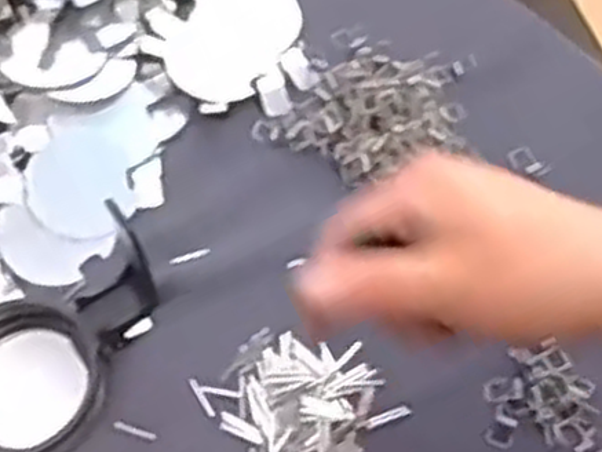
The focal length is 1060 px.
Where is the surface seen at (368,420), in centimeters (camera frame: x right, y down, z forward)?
(3.0, 8.5, 46.2)

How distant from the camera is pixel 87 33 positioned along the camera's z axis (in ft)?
1.81

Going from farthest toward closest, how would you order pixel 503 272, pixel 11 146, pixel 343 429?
1. pixel 11 146
2. pixel 343 429
3. pixel 503 272

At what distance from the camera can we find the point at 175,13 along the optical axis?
1.862 feet

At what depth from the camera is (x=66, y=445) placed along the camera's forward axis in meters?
0.46

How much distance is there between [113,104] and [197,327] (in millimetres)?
131

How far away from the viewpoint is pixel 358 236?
373mm

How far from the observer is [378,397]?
46.9cm

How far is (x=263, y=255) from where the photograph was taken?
19.78 inches

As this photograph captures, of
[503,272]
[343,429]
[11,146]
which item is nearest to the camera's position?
[503,272]

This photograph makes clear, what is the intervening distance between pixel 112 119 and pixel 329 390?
17.9 cm

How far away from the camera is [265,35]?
1.848ft

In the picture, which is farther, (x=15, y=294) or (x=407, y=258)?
(x=15, y=294)

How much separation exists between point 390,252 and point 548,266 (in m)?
0.05

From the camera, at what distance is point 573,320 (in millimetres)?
350

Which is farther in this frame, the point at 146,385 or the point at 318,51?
the point at 318,51

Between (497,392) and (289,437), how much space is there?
95mm

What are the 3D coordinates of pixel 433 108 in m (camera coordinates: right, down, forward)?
(0.065, -0.058, 0.522)

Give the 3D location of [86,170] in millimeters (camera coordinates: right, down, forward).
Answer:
(-106, -28, 521)

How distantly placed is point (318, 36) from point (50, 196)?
0.17 m

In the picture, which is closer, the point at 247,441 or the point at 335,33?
the point at 247,441

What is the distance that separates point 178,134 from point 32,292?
10.8 cm

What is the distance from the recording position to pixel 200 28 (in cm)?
56.6
